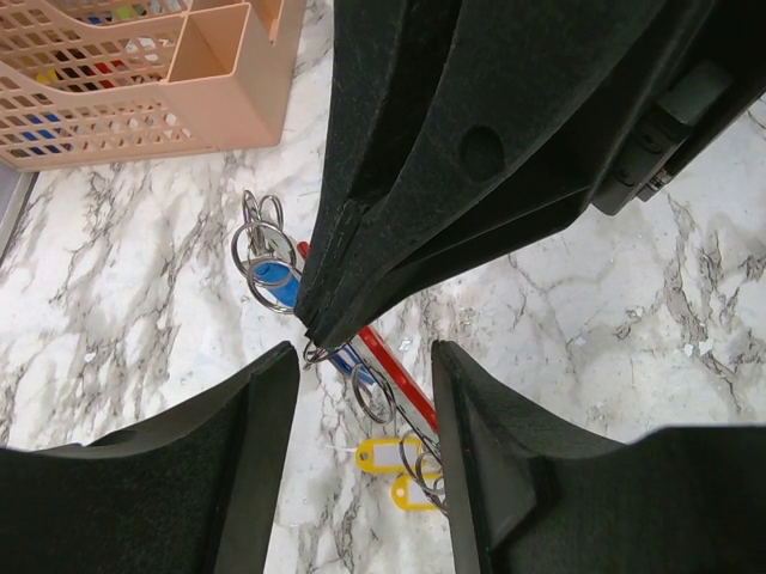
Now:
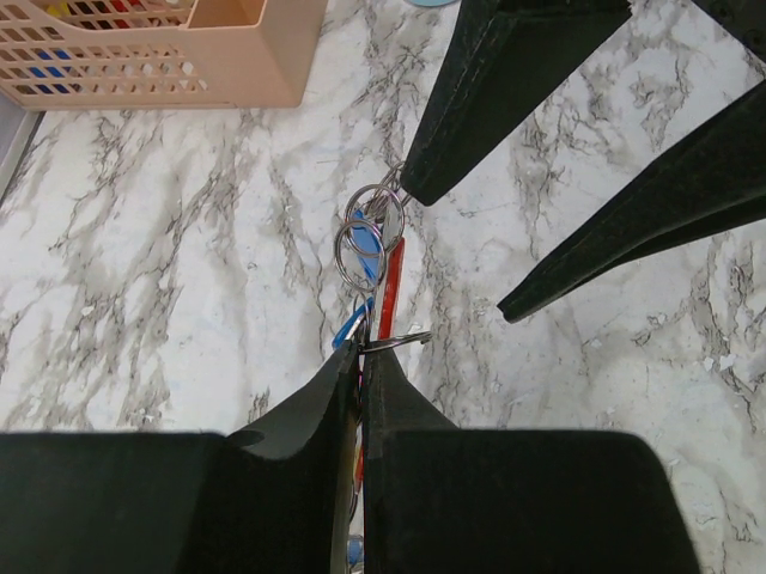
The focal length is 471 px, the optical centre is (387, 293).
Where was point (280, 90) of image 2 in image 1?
[259, 131]
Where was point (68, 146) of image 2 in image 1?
[63, 202]
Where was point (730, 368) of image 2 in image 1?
[710, 352]
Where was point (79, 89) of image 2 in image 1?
[70, 147]
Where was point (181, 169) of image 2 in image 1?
[171, 213]
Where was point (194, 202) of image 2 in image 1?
[186, 244]
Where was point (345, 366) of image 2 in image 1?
on the gripper
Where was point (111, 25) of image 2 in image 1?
[97, 86]
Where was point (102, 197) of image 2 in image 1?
[97, 247]
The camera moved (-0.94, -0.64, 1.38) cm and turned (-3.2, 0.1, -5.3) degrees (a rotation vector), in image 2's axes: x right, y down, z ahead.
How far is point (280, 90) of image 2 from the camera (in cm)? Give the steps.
In image 1: (259, 131)
Lens distortion: small
With the camera's turn undone = (259, 131) rotated by (3.2, -0.1, 5.3) degrees = (272, 89)
Parallax in x = 272 - 280 = -8 px, too small to triangulate
Estimated depth ~ 41.0 cm
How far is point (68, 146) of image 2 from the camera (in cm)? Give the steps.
In image 1: (63, 202)
Lens distortion: small
With the camera's turn undone = (63, 202) rotated by (3.2, -0.1, 5.3) degrees = (68, 144)
Parallax in y = 144 - 146 = -2 px, too small to triangulate
Estimated depth ~ 47.0 cm
